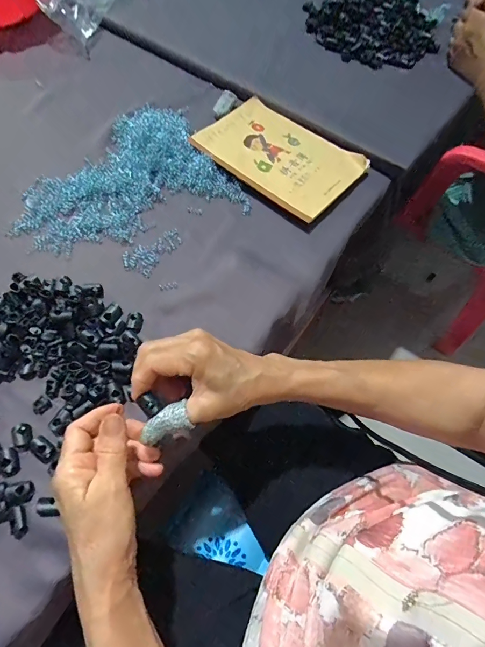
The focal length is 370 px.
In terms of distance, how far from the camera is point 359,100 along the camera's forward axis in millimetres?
737

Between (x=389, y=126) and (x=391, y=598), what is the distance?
0.84m

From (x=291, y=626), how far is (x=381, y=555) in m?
0.09

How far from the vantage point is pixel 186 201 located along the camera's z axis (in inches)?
18.61

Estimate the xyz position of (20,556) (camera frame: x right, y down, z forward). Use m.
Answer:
(-0.175, 0.183, 0.290)

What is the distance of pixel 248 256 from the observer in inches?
17.11

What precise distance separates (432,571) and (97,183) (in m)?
0.51

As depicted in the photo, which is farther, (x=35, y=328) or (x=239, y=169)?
(x=239, y=169)

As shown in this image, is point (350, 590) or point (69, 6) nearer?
point (350, 590)

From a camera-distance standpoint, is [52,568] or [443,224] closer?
[52,568]

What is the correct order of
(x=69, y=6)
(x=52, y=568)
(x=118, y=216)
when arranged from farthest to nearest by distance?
(x=69, y=6) > (x=118, y=216) > (x=52, y=568)

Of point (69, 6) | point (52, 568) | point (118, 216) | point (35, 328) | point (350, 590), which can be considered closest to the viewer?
point (350, 590)

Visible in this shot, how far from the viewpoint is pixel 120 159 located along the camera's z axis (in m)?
0.48

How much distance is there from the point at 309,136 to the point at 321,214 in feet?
0.48

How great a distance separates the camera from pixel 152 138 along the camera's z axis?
1.593 ft

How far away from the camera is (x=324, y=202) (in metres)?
0.46

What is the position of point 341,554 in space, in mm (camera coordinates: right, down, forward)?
(71, 164, 262)

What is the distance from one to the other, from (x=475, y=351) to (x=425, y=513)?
142.7 cm

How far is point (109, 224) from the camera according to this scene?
1.463 feet

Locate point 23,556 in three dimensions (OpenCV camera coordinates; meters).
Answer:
(-0.173, 0.183, 0.290)

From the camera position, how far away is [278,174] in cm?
49.2

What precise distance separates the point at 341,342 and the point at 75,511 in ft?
2.99

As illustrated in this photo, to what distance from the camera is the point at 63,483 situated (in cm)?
25.8
